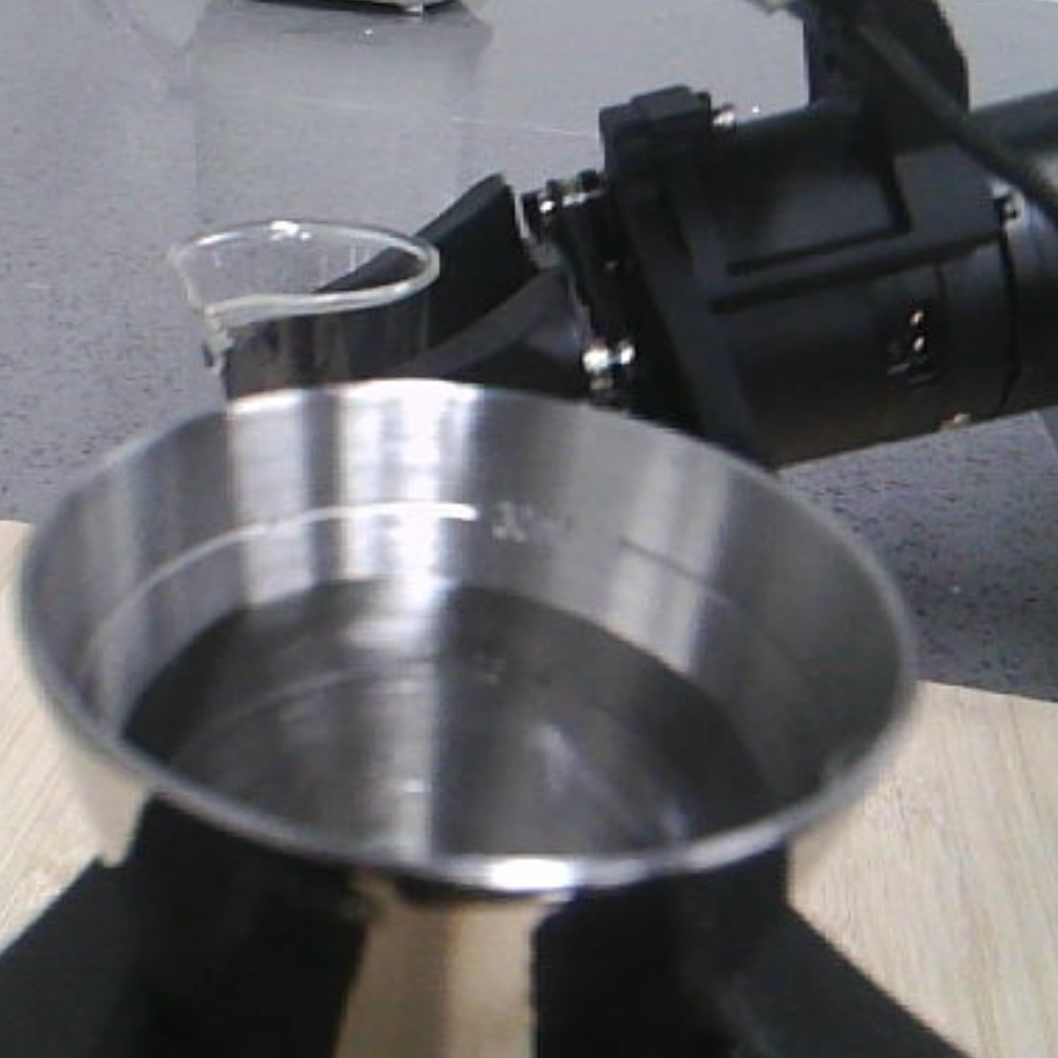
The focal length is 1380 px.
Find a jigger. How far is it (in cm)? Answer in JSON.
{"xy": [457, 695], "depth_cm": 9.6}
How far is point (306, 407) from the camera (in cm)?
8.8
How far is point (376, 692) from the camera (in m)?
0.095
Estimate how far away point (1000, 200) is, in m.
0.232
